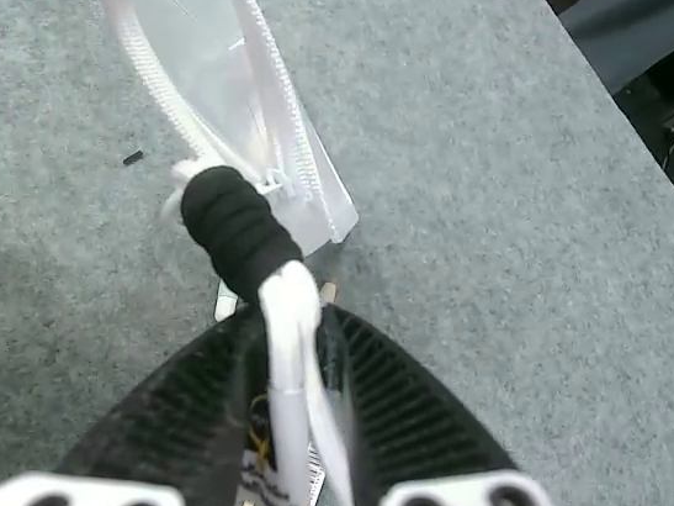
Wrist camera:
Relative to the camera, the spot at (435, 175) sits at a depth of 41.1 cm.
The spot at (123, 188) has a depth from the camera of 33.3 cm.
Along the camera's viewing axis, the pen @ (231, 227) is 12.7 cm out.
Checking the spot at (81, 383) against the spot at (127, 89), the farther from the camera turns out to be the spot at (127, 89).
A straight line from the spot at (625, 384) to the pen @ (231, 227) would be 38.7 cm long.
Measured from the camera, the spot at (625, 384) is 41.7 cm away.
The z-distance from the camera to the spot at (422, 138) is 41.6 cm.
